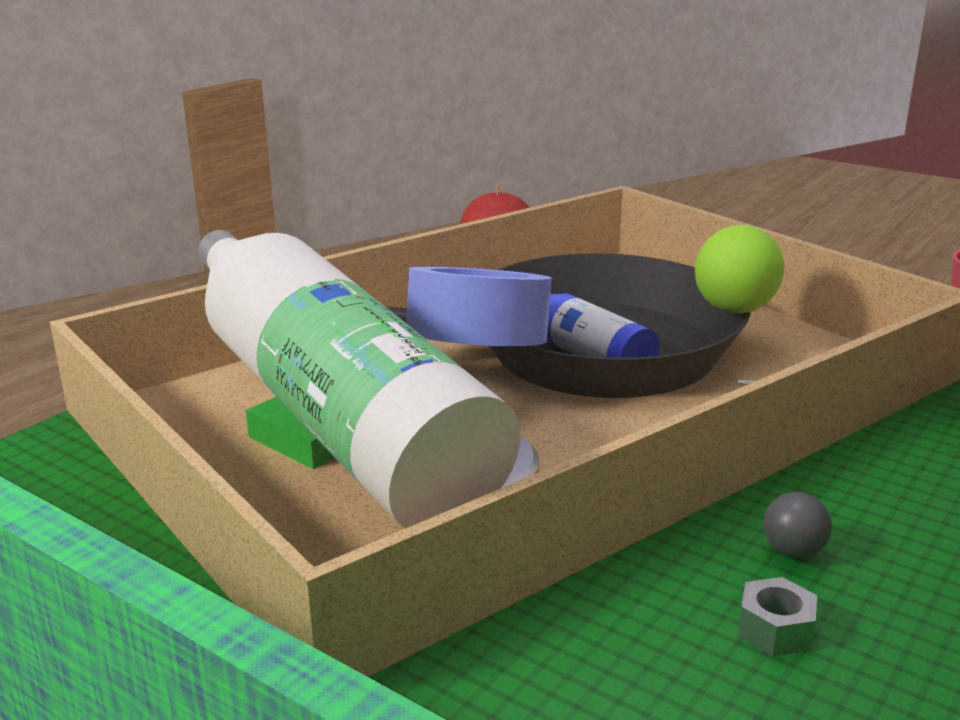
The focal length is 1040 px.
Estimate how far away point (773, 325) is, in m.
0.951
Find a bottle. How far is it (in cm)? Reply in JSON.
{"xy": [596, 330], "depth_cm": 83.9}
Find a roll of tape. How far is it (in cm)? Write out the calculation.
Pixel: (478, 306)
Edge pixels: (407, 302), (548, 311)
Apparent size = √((548 − 407)² + (311 − 302)²) = 141 px
Real size ≈ 10.4 cm
Depth = focal length × real size ÷ apparent size = 1040 × 10.4 ÷ 141 = 76.7 cm
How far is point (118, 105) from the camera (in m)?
3.450
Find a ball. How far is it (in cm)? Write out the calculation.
Pixel: (797, 525)
Edge pixels: (774, 501), (821, 548)
Apparent size = √((821 − 774)² + (548 − 501)²) = 66 px
Real size ≈ 3.8 cm
Depth = focal length × real size ÷ apparent size = 1040 × 3.8 ÷ 66 = 59.9 cm
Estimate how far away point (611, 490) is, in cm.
61.8
